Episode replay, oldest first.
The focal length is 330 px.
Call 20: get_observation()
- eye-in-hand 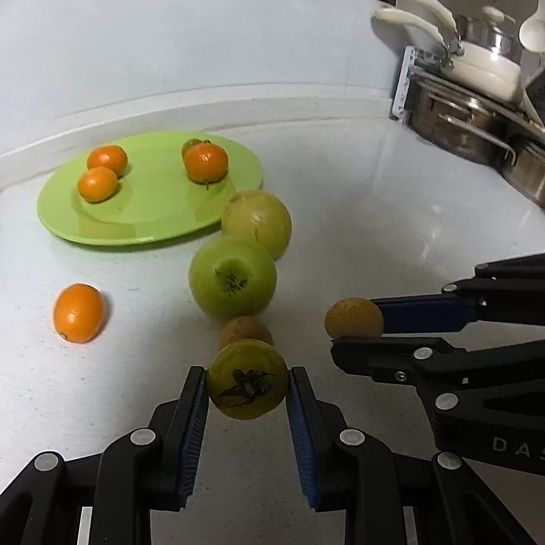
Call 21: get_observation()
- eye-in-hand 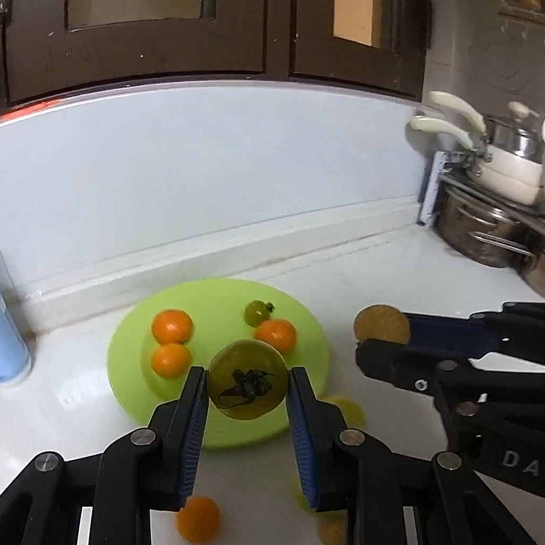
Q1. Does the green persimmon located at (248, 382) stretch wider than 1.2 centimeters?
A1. Yes.

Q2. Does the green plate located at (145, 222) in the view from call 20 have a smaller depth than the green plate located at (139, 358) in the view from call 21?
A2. Yes.

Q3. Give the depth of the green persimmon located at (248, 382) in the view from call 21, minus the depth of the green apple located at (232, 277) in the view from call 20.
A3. -6.7 centimeters.

